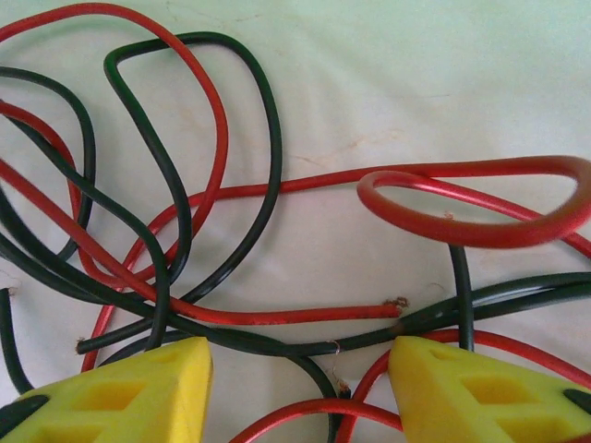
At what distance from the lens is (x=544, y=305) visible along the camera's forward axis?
0.085 metres

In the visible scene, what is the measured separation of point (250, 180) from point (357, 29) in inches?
2.03

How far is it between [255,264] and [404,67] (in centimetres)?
6.7

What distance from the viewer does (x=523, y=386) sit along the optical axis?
6.6 cm

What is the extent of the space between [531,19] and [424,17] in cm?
2.6

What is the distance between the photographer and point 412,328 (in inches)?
3.51

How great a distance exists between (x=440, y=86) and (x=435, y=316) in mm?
59

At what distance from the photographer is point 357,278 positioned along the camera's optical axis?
0.314 ft

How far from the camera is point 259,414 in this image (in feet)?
0.319

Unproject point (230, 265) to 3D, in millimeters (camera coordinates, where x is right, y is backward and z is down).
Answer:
(-18, -99, 12)

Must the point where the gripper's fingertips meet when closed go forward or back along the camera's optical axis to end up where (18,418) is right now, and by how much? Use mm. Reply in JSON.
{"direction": "back", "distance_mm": 35}

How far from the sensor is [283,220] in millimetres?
101

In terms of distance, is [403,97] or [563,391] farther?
[403,97]

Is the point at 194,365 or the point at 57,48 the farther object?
the point at 57,48

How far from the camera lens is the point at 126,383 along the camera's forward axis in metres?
0.071

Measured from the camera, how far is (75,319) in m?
0.113

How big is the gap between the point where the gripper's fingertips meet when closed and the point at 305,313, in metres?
0.011

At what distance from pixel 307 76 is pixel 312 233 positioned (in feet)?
0.147

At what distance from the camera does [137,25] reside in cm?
11.6

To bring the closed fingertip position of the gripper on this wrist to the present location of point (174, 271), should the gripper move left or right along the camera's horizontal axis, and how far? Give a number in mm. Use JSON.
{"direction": "left", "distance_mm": 34}

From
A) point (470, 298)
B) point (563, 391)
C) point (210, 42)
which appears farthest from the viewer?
point (210, 42)

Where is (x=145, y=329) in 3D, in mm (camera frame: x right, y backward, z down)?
(-42, -101, 31)

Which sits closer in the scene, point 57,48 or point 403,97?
point 403,97

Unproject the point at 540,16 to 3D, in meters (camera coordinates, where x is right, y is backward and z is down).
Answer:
(0.062, -0.091, -0.052)

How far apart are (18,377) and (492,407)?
0.424ft

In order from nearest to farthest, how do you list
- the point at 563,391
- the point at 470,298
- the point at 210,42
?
1. the point at 563,391
2. the point at 470,298
3. the point at 210,42

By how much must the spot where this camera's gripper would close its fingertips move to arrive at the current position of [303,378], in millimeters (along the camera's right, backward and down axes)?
(0, -2, 7)
